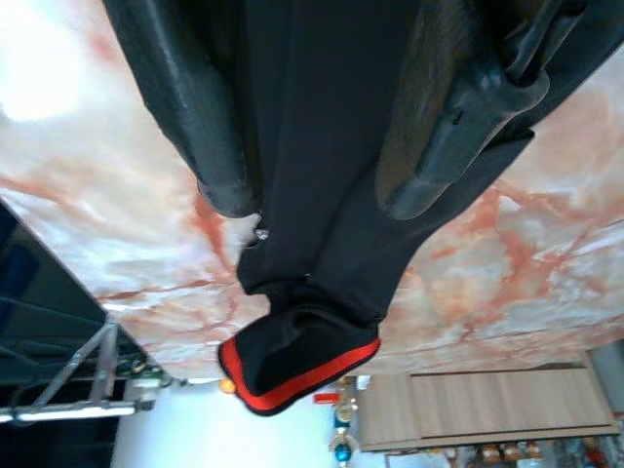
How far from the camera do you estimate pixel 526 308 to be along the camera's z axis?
0.572m

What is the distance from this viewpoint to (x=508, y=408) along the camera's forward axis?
993 millimetres

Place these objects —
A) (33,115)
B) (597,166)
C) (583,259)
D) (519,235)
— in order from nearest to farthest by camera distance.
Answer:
(33,115), (597,166), (519,235), (583,259)

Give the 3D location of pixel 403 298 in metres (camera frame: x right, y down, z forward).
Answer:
(0.114, 0.076, 0.483)

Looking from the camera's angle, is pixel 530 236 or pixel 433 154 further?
pixel 530 236

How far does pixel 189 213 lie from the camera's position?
0.295 meters

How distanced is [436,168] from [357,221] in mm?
221

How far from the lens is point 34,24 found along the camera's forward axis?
172 millimetres

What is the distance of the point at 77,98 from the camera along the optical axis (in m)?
0.205

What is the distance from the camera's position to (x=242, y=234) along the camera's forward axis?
0.321m

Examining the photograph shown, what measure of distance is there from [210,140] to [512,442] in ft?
3.998

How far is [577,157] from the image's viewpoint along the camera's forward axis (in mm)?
272

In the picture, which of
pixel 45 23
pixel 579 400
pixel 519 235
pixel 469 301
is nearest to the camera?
pixel 45 23

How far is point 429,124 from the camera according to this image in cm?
6.5

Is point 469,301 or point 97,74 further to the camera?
point 469,301

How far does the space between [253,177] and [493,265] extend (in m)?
0.404

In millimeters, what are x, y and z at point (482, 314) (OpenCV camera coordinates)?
(257, 115, 581)

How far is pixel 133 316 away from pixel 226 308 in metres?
0.120

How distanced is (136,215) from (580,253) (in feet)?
1.471

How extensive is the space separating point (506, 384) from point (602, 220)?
32.25 inches

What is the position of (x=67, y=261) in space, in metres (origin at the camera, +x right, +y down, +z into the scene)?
(-0.222, 0.021, 0.347)

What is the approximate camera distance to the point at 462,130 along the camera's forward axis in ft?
0.203

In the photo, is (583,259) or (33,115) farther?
(583,259)
